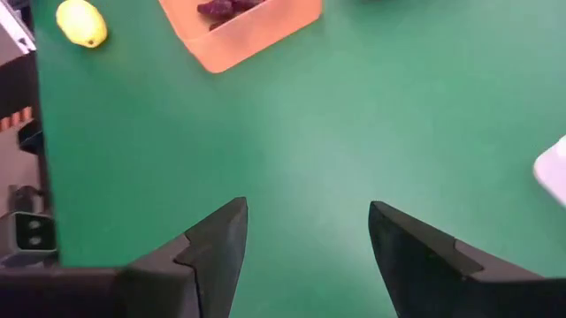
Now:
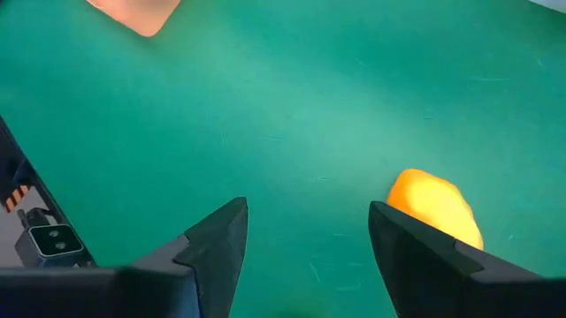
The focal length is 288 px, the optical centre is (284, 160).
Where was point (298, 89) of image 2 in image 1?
[332, 192]
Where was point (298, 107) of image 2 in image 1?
[325, 209]
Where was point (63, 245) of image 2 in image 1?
[38, 240]
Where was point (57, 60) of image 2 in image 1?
[117, 52]
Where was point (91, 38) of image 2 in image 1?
[158, 47]
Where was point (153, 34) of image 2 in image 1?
[217, 73]
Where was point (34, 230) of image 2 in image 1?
[17, 216]
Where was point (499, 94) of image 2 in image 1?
hidden
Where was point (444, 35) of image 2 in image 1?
[484, 206]
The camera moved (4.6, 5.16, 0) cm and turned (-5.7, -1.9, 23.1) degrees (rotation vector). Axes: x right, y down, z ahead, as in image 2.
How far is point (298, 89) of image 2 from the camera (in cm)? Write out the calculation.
Match in image 1: (332, 192)
Lens distortion: small
Without the rotation = (332, 192) rotated by (5.7, 1.9, -23.1) degrees = (345, 141)
Disparity in y = 141 − 89 = 52 px
Pixels from centre = 141 − 160 = -19 px
Depth = (focal length × move down − pixels from centre × move ahead) ÷ disparity = (288 × 5.16 − (-19) × 0) ÷ 52 = (1486.08 − 0) ÷ 52 = 1486.08 ÷ 52 = 28.6 cm
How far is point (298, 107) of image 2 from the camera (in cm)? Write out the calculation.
Match in image 1: (325, 209)
Lens distortion: small
Without the rotation = (325, 209) rotated by (5.7, 1.9, -23.1) degrees = (344, 159)
Disparity in y = 159 − 107 = 52 px
Pixels from centre = 159 − 160 = -1 px
Depth = (focal length × move down − pixels from centre × move ahead) ÷ disparity = (288 × 5.16 − (-1) × 0) ÷ 52 = (1486.08 − 0) ÷ 52 = 1486.08 ÷ 52 = 28.6 cm
